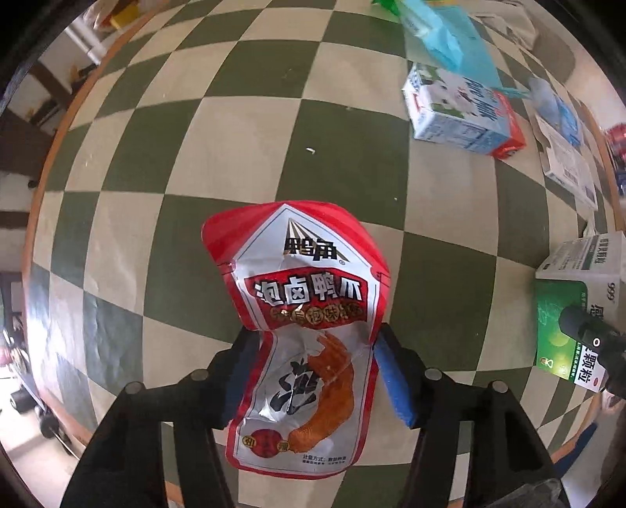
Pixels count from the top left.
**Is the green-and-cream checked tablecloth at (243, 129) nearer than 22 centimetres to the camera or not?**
yes

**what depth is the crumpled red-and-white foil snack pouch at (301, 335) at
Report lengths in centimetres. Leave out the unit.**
10.5

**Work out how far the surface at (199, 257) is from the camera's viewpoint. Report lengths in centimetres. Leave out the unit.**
13.3

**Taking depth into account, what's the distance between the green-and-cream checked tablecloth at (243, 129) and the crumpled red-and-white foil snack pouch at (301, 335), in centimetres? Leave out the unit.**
13.5

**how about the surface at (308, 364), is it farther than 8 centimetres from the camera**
yes

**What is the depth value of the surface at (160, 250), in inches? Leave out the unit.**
5.2

